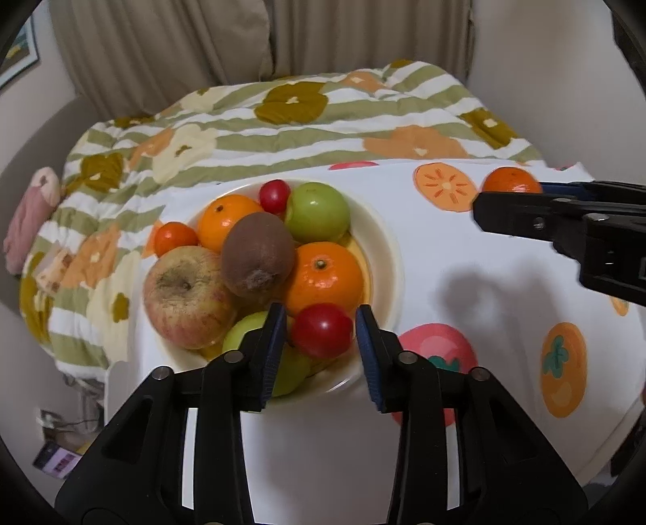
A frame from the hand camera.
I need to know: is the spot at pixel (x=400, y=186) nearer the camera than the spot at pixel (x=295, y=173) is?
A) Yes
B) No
A
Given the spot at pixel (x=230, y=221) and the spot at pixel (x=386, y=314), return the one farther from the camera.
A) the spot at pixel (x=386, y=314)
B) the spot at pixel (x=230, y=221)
B
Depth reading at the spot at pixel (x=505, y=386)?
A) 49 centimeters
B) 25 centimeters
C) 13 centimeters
C
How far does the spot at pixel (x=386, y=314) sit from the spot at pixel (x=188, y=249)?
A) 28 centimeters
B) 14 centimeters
B
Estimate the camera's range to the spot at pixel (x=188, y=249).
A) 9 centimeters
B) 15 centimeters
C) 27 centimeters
B
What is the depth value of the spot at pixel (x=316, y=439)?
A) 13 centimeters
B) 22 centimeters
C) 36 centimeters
A
